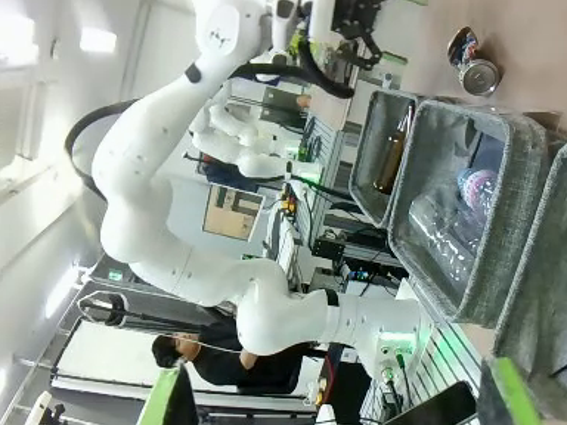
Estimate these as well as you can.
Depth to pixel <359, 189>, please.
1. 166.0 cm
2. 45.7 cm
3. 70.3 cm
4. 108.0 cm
4
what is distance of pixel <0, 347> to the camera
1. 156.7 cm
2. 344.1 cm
2
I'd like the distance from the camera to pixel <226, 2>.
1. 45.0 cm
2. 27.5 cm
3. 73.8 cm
3
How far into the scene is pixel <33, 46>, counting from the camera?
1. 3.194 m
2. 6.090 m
1
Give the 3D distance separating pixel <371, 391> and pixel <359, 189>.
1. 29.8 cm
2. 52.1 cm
2
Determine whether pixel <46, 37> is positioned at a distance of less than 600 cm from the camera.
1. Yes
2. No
1
